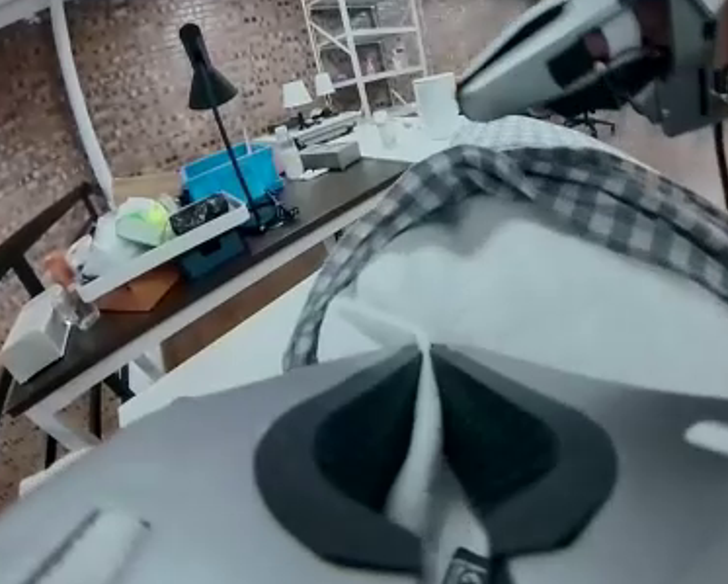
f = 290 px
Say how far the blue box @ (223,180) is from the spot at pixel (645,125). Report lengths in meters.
4.334 meters

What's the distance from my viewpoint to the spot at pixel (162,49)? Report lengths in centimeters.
167.8 centimeters

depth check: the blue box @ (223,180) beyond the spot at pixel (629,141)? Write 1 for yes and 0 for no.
0

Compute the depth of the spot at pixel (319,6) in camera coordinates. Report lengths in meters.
2.016 meters

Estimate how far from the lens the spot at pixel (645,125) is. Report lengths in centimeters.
219.2 centimeters

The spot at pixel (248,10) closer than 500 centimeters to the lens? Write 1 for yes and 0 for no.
1

